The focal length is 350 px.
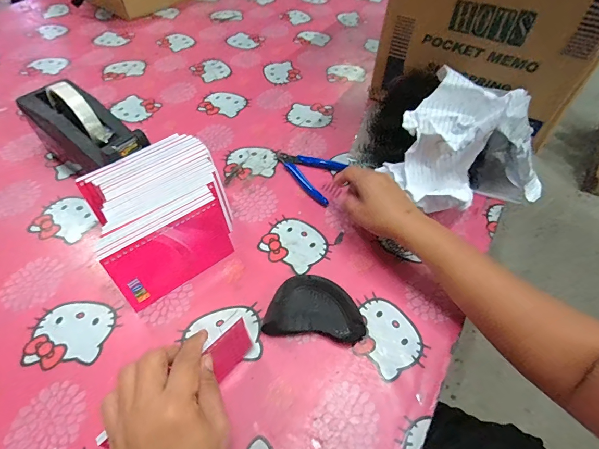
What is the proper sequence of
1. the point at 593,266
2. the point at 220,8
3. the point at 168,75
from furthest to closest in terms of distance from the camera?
the point at 593,266
the point at 220,8
the point at 168,75

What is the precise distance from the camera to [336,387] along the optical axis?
1.148 ft

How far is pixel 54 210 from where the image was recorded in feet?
1.558

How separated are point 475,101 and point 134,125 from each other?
0.517 meters

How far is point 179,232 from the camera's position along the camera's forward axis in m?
0.384

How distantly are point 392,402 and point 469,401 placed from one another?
943 mm

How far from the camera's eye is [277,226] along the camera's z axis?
47.0 centimetres

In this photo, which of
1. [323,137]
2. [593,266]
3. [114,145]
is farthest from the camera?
[593,266]

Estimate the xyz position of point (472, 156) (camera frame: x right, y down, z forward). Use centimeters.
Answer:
(20.5, -8.1, 41.7)

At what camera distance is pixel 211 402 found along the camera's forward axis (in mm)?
257

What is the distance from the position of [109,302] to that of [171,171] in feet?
0.546

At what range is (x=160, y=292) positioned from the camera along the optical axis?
0.400 meters

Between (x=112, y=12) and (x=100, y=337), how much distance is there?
0.812 metres

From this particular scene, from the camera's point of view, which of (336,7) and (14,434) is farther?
(336,7)

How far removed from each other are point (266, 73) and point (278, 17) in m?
0.268

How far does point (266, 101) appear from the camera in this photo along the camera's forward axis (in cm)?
64.9

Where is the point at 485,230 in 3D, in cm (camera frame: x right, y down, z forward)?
(25.1, 0.8, 47.6)

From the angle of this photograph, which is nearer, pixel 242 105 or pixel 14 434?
pixel 14 434

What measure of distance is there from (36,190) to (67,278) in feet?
0.556

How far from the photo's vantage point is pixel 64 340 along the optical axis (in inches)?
14.54

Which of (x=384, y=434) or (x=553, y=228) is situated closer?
(x=384, y=434)

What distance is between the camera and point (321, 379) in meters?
0.354

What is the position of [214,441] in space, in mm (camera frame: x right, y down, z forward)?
(-58, 147, 238)
